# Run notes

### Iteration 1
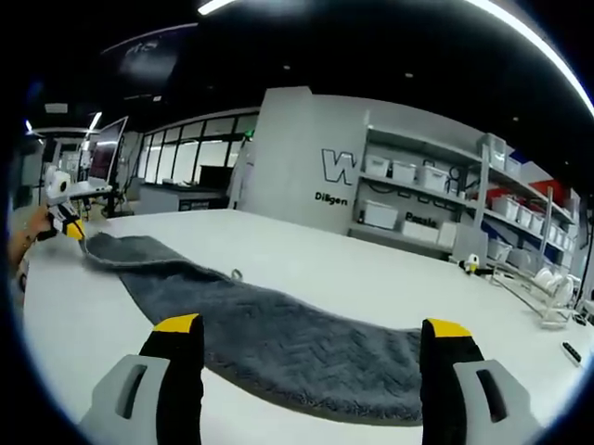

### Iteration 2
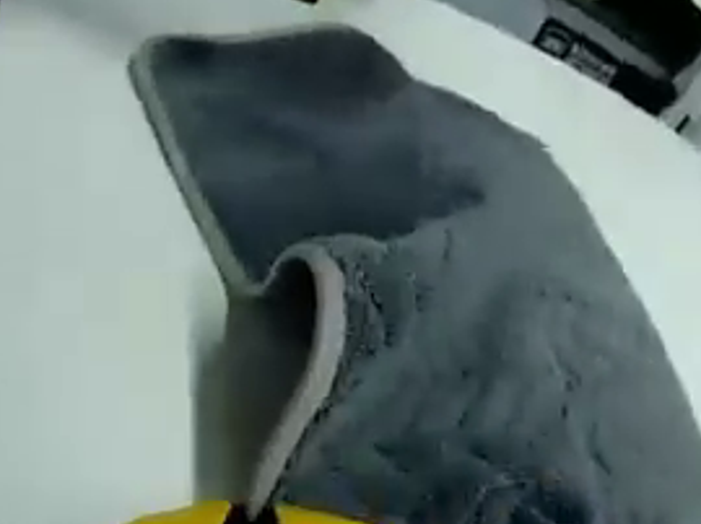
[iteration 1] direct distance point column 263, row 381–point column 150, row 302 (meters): 0.2
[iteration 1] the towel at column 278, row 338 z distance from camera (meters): 0.2
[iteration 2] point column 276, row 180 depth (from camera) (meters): 0.2
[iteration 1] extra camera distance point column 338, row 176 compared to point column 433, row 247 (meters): 0.7
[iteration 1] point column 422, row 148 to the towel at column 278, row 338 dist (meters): 2.6
